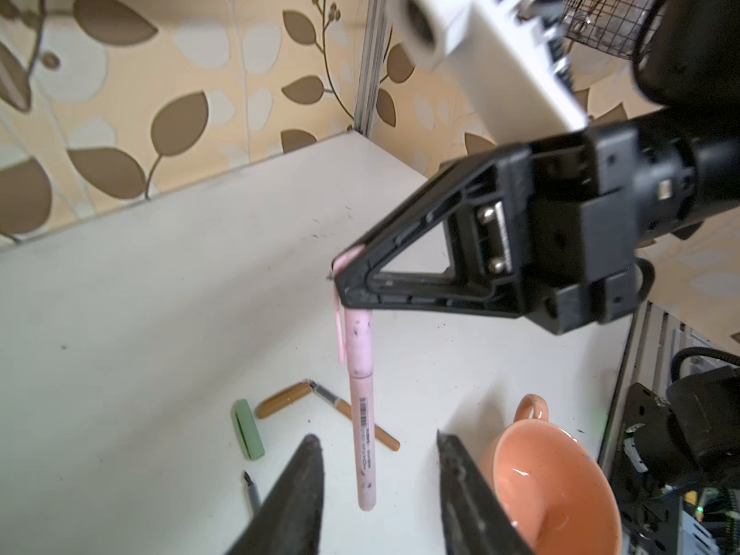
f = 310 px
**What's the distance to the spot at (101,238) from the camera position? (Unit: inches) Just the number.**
17.8

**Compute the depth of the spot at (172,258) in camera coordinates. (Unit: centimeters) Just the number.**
45.0

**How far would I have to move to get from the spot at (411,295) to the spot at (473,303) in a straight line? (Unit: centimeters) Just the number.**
2.7

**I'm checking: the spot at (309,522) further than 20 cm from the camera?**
No.

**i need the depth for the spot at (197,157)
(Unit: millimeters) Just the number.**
566

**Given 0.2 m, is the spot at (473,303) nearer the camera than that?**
Yes.

